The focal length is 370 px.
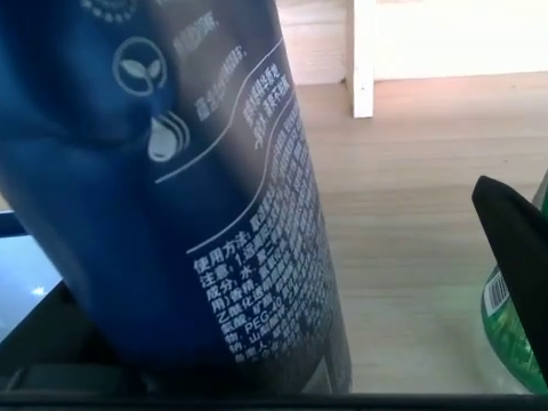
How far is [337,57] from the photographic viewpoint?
15.75 inches

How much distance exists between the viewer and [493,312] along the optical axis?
130 millimetres

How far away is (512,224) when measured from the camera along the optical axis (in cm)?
9.6

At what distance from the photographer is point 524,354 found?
114 mm

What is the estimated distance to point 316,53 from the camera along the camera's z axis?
0.403 meters

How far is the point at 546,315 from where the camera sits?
0.081 m
